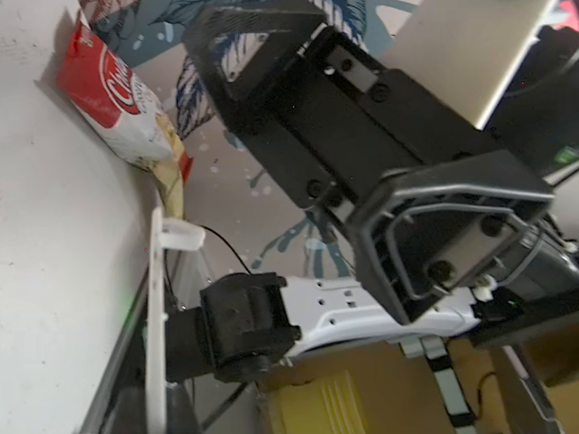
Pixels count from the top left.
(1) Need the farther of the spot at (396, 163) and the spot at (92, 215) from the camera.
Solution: the spot at (92, 215)
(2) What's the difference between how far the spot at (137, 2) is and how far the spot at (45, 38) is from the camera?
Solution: approx. 18.6 cm
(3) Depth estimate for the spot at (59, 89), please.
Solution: approx. 46.6 cm
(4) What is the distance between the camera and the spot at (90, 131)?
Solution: approx. 52.0 cm
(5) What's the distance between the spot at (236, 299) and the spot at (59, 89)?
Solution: approx. 28.0 cm
